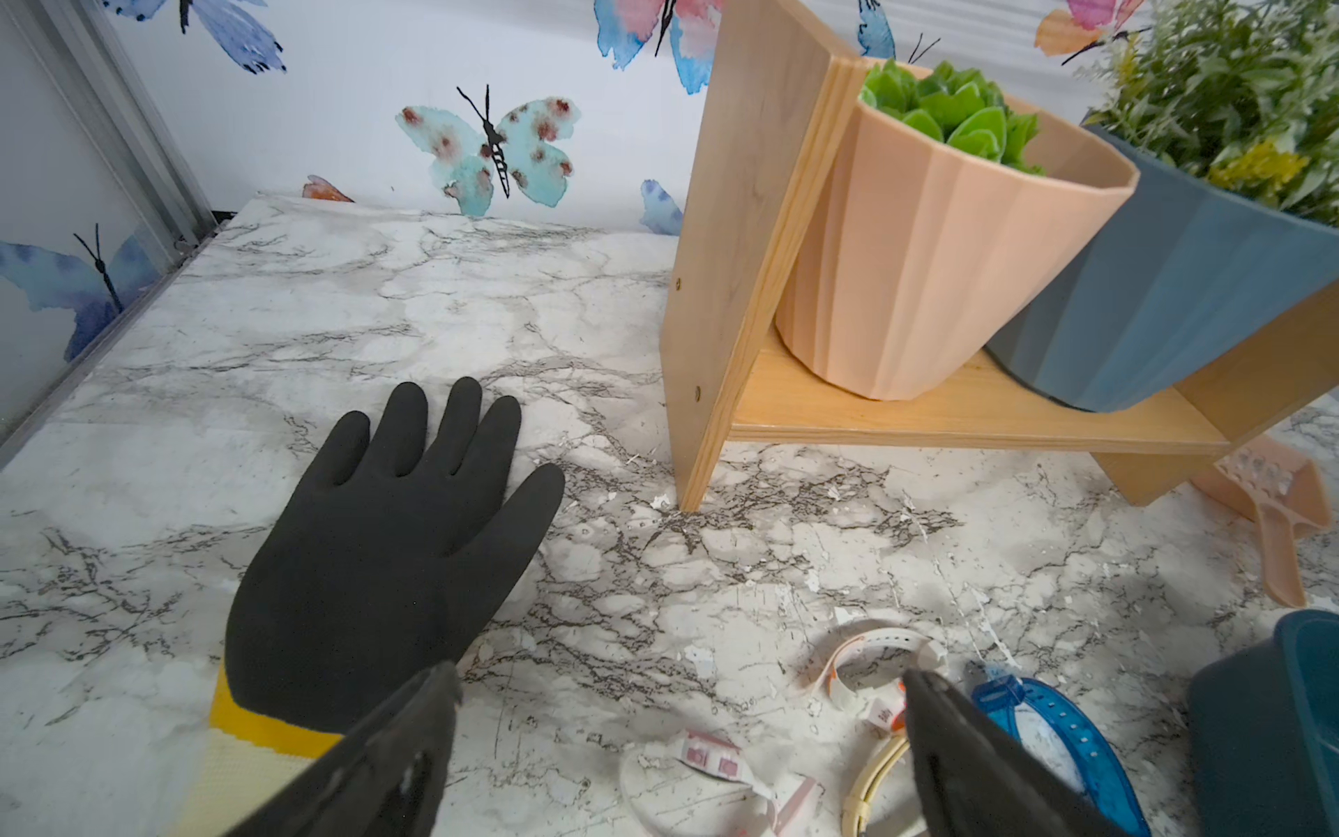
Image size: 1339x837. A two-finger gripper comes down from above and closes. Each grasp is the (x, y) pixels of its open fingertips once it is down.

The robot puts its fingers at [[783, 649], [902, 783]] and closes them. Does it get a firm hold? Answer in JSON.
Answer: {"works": false, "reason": "slips"}

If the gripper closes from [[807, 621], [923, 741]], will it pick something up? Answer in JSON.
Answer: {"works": true}

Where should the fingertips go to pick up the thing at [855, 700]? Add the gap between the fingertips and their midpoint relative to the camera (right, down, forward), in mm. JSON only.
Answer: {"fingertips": [[815, 626], [915, 736]], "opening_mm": 63, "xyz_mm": [95, 121, 240]}

